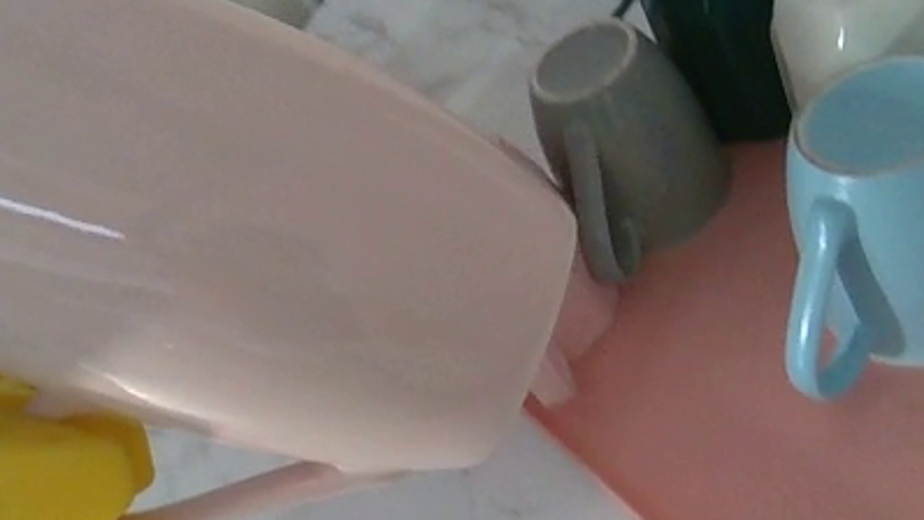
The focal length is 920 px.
Does nudging the light blue mug at <899, 214> on its left side, as the camera sees it, move it closer or farther, relative to the grey mug at <621, 135>?
farther

Compared with panning left, does panning the camera right carry more or less chance of the grey mug at <621, 135> blocking the middle of the view?
more

If the light blue mug at <899, 214> must leave the photo by the nearest side, which way does it travel, right or left?
right

